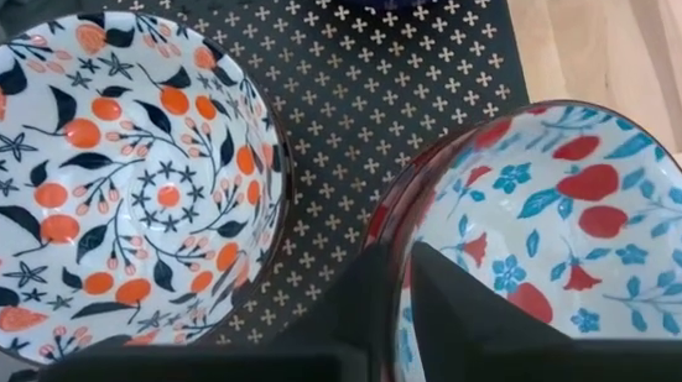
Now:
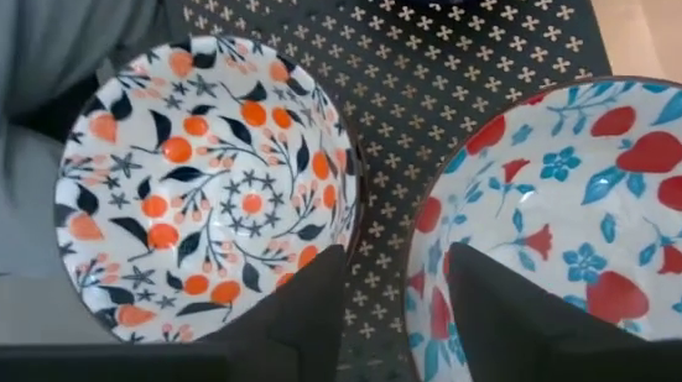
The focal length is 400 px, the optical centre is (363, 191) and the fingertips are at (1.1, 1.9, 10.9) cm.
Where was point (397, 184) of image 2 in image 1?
[325, 184]
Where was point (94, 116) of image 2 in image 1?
out of view
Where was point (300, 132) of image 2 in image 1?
[225, 124]
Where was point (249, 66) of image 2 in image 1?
[172, 49]
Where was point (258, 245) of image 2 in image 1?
[172, 241]
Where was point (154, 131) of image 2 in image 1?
[54, 111]
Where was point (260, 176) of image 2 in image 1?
[179, 167]
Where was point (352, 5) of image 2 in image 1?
out of view
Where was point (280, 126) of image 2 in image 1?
[203, 116]
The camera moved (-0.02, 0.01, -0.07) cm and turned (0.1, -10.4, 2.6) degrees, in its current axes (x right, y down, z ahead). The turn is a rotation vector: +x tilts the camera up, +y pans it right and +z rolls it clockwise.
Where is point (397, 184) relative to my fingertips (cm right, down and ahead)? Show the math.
Match in image 1: (325, 184)
Lens distortion: small
Without the rotation = (325, 184) rotated by (-0.1, 10.4, -2.6) degrees = (398, 185)
Disparity in x = 398 - 397 = 1 px, too small to triangulate
Estimated depth ~ 20.1 cm
Right of the camera = (x - centre x) * depth / focal length = (397 - 363) * 20.1 / 400 = 1.7 cm
Down from the camera = (y - centre y) * depth / focal length = (184 - 191) * 20.1 / 400 = -0.4 cm
Offset = (right, down, depth) - fingertips = (1.7, -0.4, 20.1) - (1.1, 1.9, 10.9) = (0.6, -2.3, 9.2) cm
Would closing now pinch that exact spot? no
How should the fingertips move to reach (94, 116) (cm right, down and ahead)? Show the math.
Match in image 1: out of view, so can't triangulate
Estimated depth ~ 15.6 cm
Right of the camera = (x - centre x) * depth / focal length = (94 - 363) * 15.6 / 400 = -10.5 cm
Down from the camera = (y - centre y) * depth / focal length = (116 - 191) * 15.6 / 400 = -2.9 cm
Offset = (right, down, depth) - fingertips = (-10.5, -2.9, 15.6) - (1.1, 1.9, 10.9) = (-11.6, -4.8, 4.7) cm
Would closing now pinch that exact spot? no
